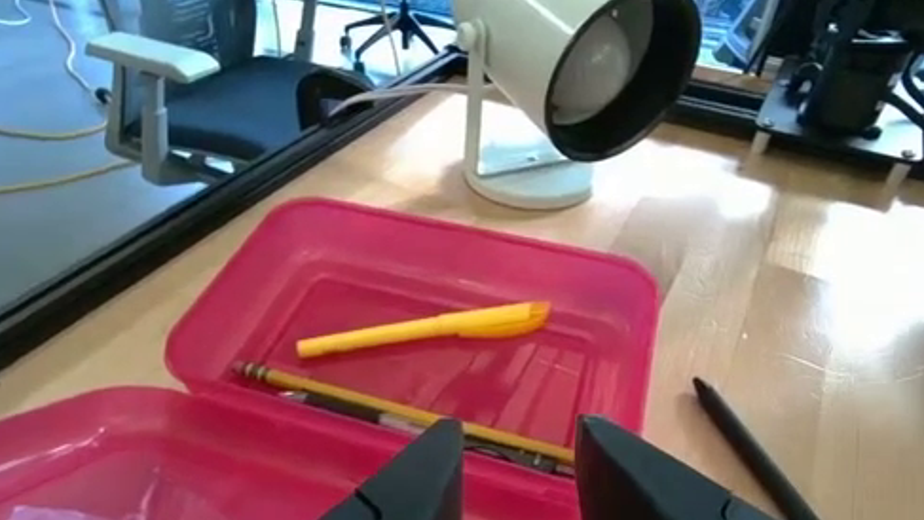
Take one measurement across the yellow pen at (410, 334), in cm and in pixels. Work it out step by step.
Actual size ≈ 13.7 cm
Opposite edges: (296, 350), (550, 315)
Size in pixels = √((550 − 296)² + (350 − 315)²) = 256 px
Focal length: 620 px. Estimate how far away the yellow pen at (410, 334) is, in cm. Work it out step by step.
Distance from the camera = focal length × actual size / size in pixels = 620 × 13.7 / 256 = 33.2 cm
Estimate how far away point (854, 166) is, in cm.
50.3
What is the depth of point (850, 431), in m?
0.302
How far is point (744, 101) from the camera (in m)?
0.573
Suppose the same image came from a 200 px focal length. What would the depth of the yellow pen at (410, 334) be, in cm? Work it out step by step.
Distance from the camera = focal length × actual size / size in pixels = 200 × 13.7 / 256 = 10.7 cm
